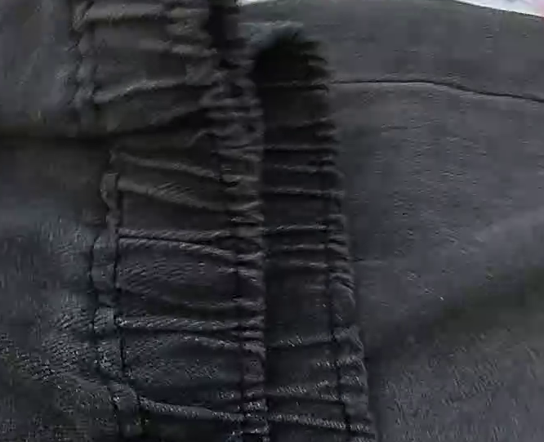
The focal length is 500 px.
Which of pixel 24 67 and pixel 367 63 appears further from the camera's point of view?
pixel 367 63

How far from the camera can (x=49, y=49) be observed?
0.118 metres

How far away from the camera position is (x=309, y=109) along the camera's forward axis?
13.6 cm

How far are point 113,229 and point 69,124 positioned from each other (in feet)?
0.098

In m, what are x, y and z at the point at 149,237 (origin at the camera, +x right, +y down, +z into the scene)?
(-0.028, 0.003, 0.113)

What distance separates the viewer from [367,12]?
17.0 cm

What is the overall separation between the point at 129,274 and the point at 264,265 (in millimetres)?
31

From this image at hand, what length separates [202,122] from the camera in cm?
11.6

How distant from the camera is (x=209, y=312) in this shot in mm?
111

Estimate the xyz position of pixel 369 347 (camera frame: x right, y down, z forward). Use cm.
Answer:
(2.4, 3.0, 11.7)

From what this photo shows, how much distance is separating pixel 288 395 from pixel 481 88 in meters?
0.115

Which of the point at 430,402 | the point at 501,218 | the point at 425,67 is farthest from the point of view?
the point at 425,67

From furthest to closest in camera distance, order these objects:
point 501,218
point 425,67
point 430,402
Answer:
1. point 425,67
2. point 501,218
3. point 430,402

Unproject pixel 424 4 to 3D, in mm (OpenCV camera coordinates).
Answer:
(57, -82, 169)

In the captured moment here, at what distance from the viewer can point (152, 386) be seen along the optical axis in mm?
103

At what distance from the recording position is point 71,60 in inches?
4.58

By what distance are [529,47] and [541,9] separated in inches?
2.23

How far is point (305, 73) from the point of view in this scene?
0.452 ft

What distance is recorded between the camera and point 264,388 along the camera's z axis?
108 mm

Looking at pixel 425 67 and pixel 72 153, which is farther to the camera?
pixel 425 67

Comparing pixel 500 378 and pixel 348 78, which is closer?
pixel 500 378

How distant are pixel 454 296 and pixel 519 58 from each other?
0.302 feet
